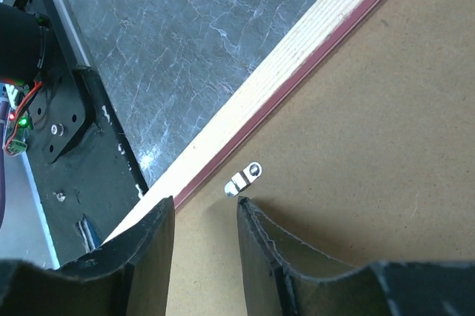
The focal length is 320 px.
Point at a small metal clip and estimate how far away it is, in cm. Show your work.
Position in the image: (246, 176)
Edge pixels: (225, 192), (261, 166)
Span in the image = sqrt((261 - 225)^2 + (192 - 166)^2) = 44 px
Actual span ≈ 2.2 cm
Depth = focal length * actual span / span in the image = 320 * 2.2 / 44 = 16.0 cm
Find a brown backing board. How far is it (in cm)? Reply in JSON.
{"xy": [387, 149], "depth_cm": 11.8}
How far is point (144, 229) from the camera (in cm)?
10.2
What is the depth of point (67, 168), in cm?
25.9
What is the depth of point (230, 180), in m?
0.158
